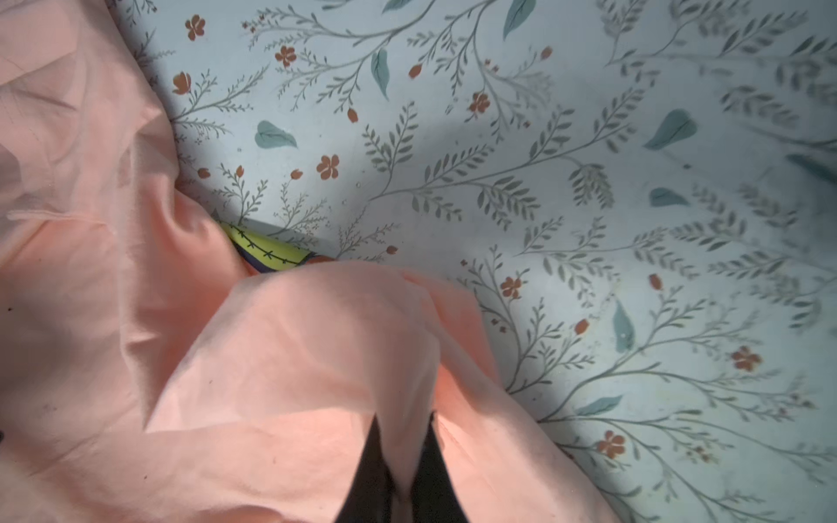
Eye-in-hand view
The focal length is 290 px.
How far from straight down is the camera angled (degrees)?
3 deg

